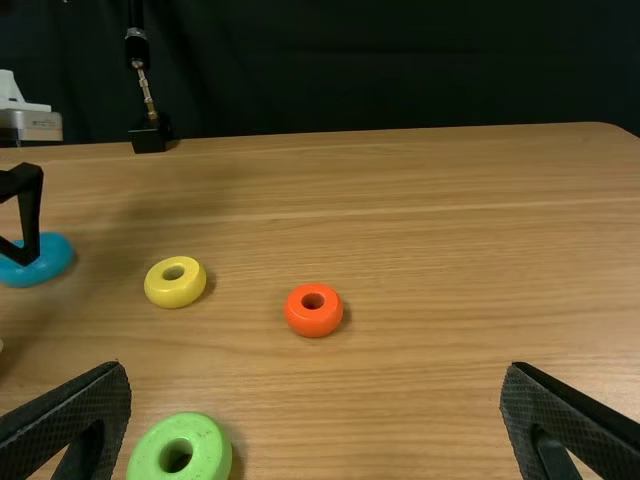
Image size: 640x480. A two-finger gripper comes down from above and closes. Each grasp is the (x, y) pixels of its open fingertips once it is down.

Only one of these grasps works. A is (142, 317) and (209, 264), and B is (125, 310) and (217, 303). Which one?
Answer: A

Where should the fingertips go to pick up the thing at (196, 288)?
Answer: [[134, 303], [219, 274]]

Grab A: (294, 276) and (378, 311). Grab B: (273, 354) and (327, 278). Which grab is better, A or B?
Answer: B

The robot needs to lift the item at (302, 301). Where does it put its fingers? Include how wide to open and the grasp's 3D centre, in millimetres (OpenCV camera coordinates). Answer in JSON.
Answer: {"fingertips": [[271, 319], [357, 314]], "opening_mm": 65, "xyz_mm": [1, 57, 294]}

